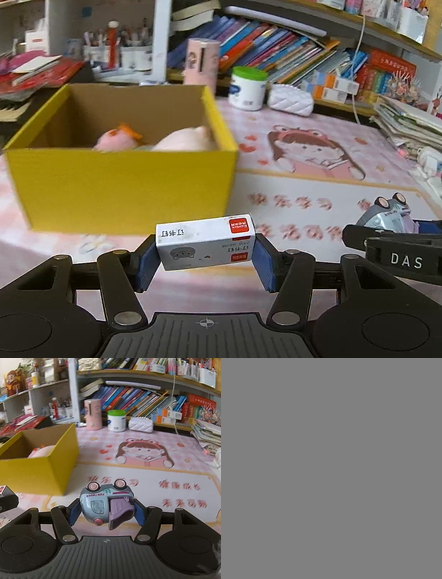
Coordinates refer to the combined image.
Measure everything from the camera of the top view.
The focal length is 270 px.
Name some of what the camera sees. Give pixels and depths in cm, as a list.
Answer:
- yellow cardboard box (121,182): 24.8 cm
- small white staple box (206,244): 13.2 cm

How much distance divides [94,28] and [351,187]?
103.4cm

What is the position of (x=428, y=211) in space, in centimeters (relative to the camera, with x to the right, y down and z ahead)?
(43.3, 6.7, 43.6)

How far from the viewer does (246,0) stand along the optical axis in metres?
0.686

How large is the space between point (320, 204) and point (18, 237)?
1.410 ft

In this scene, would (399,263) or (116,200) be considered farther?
(116,200)

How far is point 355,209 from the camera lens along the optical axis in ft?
1.334

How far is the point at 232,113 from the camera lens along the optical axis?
2.134 ft

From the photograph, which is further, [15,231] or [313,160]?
[313,160]

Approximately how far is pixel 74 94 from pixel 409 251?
0.463 m

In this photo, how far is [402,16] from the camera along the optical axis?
567 mm

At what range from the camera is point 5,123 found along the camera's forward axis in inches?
18.18

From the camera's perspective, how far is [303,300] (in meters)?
0.069

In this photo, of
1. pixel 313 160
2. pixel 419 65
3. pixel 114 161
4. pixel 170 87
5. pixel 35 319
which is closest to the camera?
pixel 35 319

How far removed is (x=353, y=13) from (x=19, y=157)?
34.18 inches

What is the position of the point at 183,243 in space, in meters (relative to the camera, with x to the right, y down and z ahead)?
(-0.018, 0.032, 0.130)

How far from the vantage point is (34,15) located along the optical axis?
78.7cm

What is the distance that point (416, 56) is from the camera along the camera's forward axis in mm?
786
